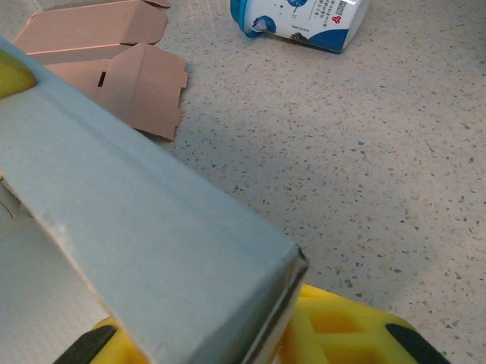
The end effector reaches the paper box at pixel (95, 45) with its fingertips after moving 16.4 centimetres left, 6.7 centimetres up and 28.5 centimetres forward.
